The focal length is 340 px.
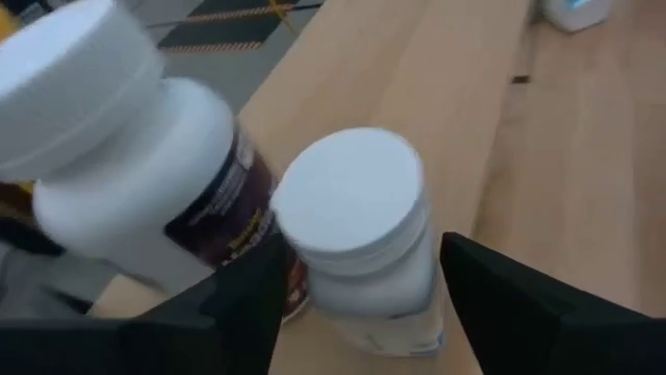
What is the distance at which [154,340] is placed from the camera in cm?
4.1

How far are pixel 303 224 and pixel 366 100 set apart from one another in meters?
0.177

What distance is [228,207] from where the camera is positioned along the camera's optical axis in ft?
0.313

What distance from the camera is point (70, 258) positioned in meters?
1.792

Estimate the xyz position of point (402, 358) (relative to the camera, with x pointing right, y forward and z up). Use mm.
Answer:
(27, 138, -69)

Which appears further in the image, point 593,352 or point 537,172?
point 537,172

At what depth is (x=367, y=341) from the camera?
5.03 inches

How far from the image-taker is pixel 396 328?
11.4 centimetres

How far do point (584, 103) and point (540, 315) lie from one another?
0.388m

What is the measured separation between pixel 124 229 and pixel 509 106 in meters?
0.405

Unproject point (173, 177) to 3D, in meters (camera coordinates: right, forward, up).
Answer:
(-0.042, 0.087, 0.003)

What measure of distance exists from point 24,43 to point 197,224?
0.060m

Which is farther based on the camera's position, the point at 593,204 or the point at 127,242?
the point at 593,204

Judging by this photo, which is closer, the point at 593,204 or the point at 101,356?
the point at 101,356

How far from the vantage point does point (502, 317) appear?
0.242 feet

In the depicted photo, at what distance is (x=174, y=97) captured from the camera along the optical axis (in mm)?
90

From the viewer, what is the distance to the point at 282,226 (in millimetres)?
89

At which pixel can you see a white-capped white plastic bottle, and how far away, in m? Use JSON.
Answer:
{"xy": [358, 234], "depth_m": 0.083}
